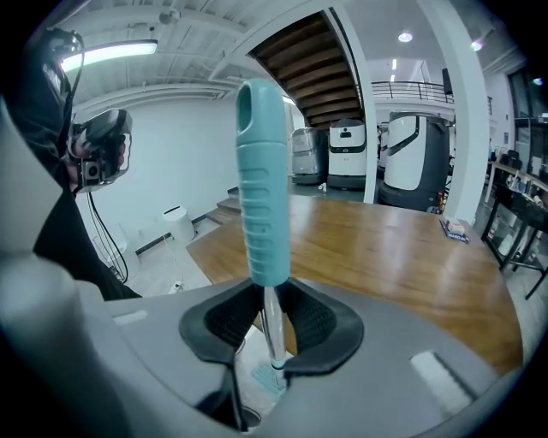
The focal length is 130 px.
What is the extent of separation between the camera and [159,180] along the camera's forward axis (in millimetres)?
1822

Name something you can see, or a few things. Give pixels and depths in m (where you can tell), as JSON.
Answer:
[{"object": "teal grip", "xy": [262, 198], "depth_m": 0.076}, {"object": "pole", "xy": [272, 329]}]

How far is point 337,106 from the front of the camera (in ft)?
6.62

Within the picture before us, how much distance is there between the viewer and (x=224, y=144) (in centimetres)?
266.4

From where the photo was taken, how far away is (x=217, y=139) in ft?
8.23

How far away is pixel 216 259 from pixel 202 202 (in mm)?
2584

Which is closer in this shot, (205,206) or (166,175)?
(166,175)

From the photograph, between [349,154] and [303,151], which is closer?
[349,154]

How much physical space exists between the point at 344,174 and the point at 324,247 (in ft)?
6.22

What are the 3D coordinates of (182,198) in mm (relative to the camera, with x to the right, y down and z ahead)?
(-1778, -286, 2196)

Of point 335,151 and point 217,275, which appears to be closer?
point 217,275

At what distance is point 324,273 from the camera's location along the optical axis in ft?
0.83

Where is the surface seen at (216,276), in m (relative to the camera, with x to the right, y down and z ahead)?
(-0.150, 0.166, 0.297)

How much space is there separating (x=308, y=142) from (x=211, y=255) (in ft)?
7.85

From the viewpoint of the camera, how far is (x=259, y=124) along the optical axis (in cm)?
7.0

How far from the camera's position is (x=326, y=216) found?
1.547 ft

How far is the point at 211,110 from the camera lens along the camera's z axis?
2.21 metres

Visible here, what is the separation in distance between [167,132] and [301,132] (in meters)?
2.49
